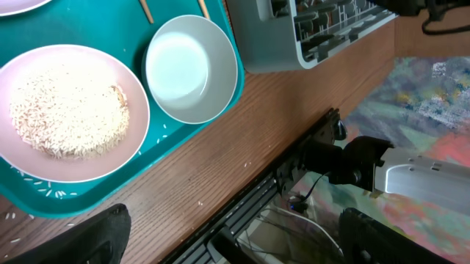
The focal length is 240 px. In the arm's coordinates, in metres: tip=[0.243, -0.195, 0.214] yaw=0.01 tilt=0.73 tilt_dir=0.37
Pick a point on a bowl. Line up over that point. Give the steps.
Bowl: pixel (61, 171)
Going straight down, the gripper lands at: (109, 130)
Offset right in the picture ≈ -0.046 m
Offset up in the picture ≈ -0.031 m
Picture right, in the arm's axes = (cos(yaw), sin(yaw)) = (cos(0.01), sin(0.01)) = (1.000, 0.010)
Picture up, in the arm's axes = (-sin(yaw), cos(yaw)) = (-0.010, 1.000)
Move = offset right × picture right + offset up × picture up = -0.046 × (1.000, 0.010) + (-0.031) × (-0.010, 1.000) = (-0.046, -0.031) m
Target = tip + move = (0.243, -0.195) + (-0.046, -0.031) = (0.197, -0.226) m
Length of the move = √((-0.046)² + (-0.031)²) = 0.055 m
Lined up already (within 0.02 m)? 0.055 ≥ 0.02, so no
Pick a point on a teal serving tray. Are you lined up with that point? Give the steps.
Teal serving tray: pixel (105, 25)
Going straight down, the gripper lands at: (109, 130)
Offset right in the picture ≈ 0.010 m
Offset up in the picture ≈ 0.108 m
Picture right, in the arm's axes = (cos(yaw), sin(yaw)) = (cos(0.01), sin(0.01)) = (1.000, 0.010)
Picture up, in the arm's axes = (-sin(yaw), cos(yaw)) = (-0.010, 1.000)
Move = offset right × picture right + offset up × picture up = 0.010 × (1.000, 0.010) + 0.108 × (-0.010, 1.000) = (0.009, 0.108) m
Target = tip + move = (0.243, -0.195) + (0.009, 0.108) = (0.252, -0.087) m
Length of the move = √(0.009² + 0.108²) = 0.108 m
Lined up (within 0.02 m)? 0.108 ≥ 0.02, so no
